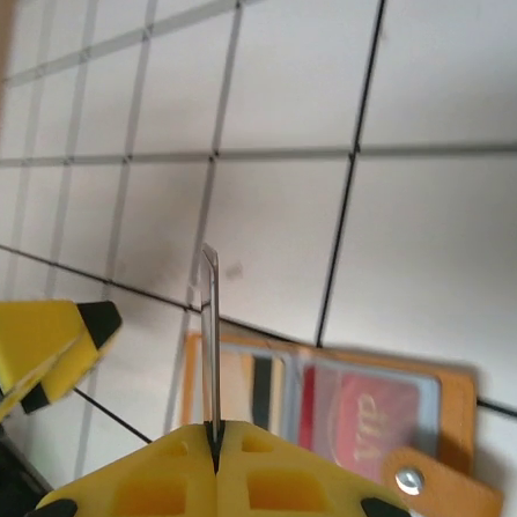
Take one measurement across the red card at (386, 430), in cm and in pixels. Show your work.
Real size ≈ 3.3 cm
Edge pixels: (336, 425), (415, 433)
Size in the image = sqrt((415 - 336)^2 + (433 - 425)^2) = 79 px
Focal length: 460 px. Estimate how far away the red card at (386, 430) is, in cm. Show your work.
Distance from the camera = focal length * real size / size in the image = 460 * 3.3 / 79 = 19.2 cm
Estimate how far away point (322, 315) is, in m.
0.23
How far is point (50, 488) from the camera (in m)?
0.42
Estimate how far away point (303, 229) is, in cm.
24.3
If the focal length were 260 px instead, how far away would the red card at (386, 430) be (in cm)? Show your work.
Distance from the camera = focal length * real size / size in the image = 260 * 3.3 / 79 = 10.9 cm
